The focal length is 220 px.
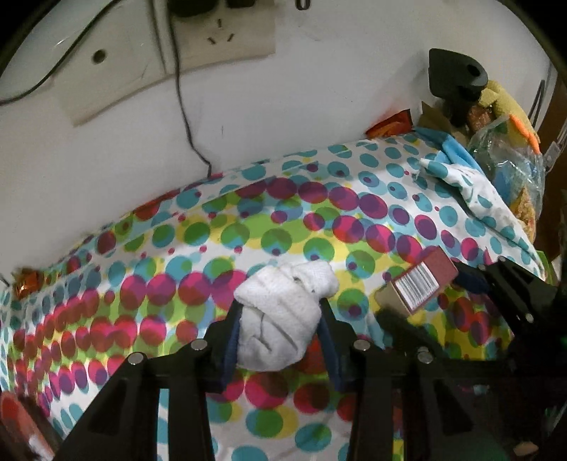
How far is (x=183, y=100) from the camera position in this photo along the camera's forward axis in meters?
0.13

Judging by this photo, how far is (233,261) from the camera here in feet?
0.54

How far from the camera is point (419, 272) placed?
125mm

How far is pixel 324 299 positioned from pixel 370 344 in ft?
0.15

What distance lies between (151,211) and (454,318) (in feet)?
0.97

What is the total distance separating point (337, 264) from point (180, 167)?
6.50 inches

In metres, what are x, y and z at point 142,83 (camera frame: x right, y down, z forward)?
(-0.098, -0.115, 0.099)

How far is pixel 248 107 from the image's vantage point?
163mm

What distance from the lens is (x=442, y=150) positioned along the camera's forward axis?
22.0 centimetres

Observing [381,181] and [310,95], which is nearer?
[310,95]

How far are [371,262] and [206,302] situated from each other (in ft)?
0.42

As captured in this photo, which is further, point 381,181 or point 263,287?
point 381,181

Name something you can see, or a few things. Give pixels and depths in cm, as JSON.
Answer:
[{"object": "rolled white sock", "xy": [283, 312], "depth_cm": 10.0}, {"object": "polka-dot cloth", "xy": [177, 248], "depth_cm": 17.0}]

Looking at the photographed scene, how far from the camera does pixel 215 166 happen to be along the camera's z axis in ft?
0.66

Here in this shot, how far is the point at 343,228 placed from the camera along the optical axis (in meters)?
0.18

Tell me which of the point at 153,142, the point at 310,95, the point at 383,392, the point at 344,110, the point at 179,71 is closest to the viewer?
the point at 383,392

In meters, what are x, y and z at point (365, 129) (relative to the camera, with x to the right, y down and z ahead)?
(0.112, -0.149, 0.238)

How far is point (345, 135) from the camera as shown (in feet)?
0.77
